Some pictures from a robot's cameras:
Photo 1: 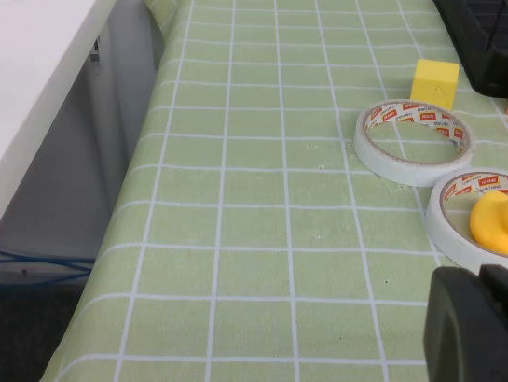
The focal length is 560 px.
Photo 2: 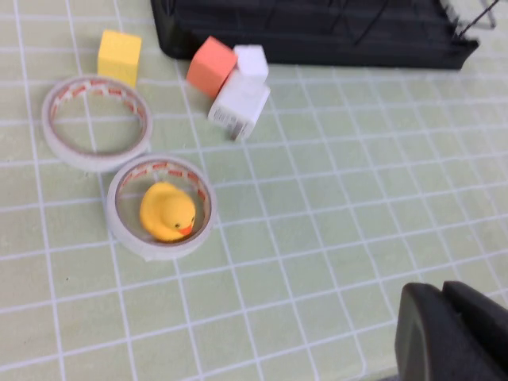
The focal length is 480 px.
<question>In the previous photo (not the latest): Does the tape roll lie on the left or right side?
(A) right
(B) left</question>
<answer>A</answer>
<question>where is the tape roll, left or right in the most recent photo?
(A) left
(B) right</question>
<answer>A</answer>
